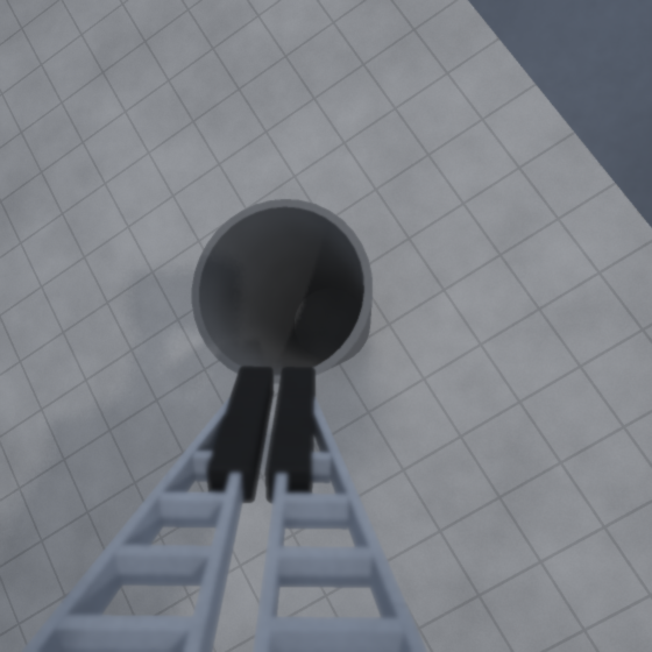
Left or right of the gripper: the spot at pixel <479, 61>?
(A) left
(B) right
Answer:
(B) right
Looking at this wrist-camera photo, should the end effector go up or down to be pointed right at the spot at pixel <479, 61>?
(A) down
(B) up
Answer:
(B) up
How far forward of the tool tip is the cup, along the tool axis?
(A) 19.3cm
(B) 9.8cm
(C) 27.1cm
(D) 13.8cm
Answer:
(D) 13.8cm
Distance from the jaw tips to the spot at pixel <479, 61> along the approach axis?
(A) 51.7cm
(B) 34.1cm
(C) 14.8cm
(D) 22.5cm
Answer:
(D) 22.5cm
